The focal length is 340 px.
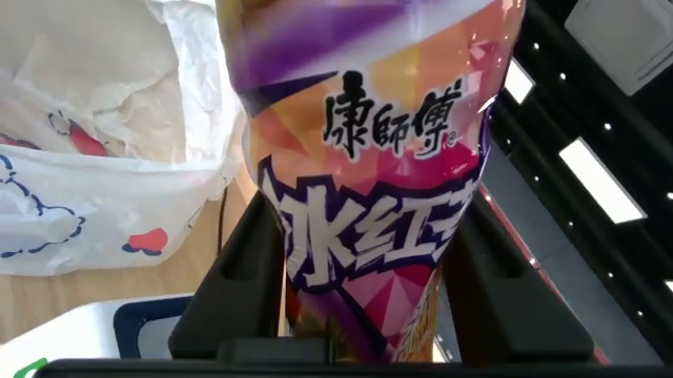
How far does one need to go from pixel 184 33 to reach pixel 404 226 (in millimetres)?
373

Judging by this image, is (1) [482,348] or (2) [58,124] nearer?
(1) [482,348]

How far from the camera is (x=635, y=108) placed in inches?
101.69

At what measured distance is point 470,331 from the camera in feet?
0.270

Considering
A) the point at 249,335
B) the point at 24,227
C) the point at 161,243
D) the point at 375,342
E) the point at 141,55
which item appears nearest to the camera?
the point at 249,335

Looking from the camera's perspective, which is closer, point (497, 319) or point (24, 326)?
point (497, 319)

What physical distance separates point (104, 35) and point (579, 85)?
3617 mm

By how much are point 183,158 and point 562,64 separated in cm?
363.2

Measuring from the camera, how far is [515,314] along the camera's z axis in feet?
0.230

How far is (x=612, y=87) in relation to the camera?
2671mm

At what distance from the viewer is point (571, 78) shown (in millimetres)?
3036

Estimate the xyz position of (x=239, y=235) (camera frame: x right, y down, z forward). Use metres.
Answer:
(-0.025, 0.013, 0.090)

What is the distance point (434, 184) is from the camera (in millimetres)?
68

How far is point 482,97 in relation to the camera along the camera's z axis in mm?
63

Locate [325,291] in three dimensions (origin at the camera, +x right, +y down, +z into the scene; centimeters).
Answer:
(-0.3, 2.5, 8.2)

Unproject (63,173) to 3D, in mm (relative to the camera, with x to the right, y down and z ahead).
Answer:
(-148, -7, 186)

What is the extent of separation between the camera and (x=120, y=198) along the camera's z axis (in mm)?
208

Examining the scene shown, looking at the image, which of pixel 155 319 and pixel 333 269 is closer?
pixel 333 269

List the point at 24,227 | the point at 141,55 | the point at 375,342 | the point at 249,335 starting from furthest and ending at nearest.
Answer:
the point at 141,55, the point at 24,227, the point at 375,342, the point at 249,335

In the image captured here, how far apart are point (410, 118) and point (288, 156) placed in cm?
2.4

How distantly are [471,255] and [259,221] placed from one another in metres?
0.056

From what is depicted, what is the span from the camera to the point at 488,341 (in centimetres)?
7.3
